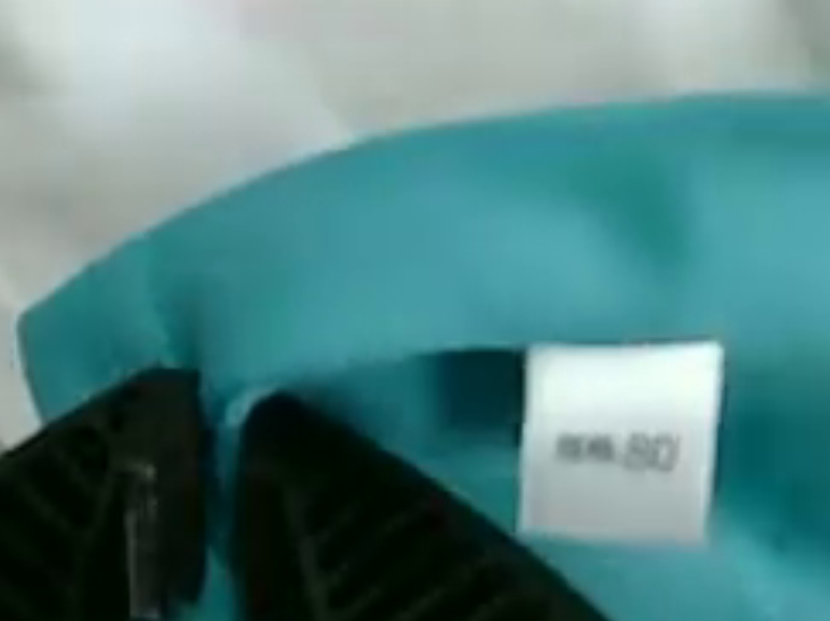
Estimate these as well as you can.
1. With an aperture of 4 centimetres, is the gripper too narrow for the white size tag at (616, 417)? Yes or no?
no
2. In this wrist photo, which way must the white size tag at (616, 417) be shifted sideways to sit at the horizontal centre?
left
